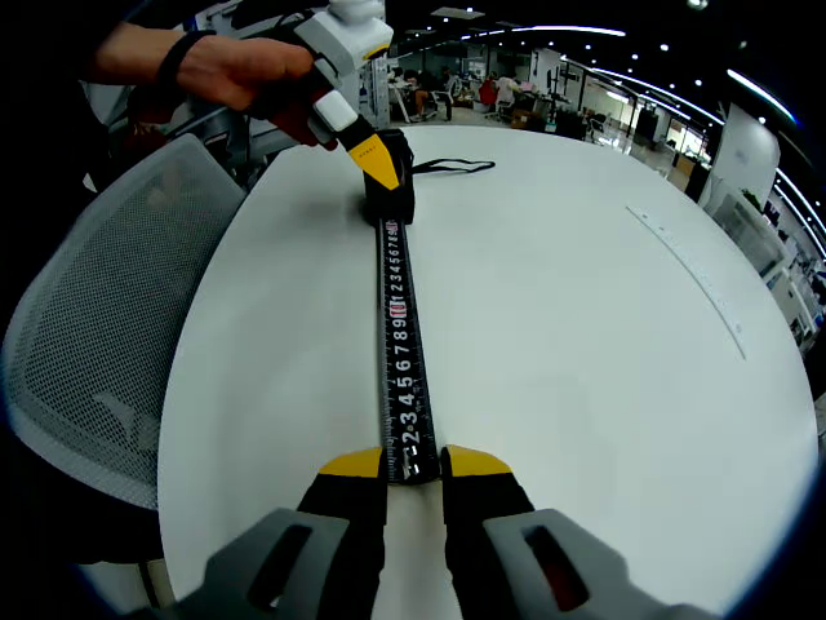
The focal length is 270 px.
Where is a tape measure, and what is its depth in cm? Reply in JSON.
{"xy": [408, 433], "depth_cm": 11.8}
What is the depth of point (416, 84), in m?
3.101
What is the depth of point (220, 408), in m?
0.139
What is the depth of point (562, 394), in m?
0.146
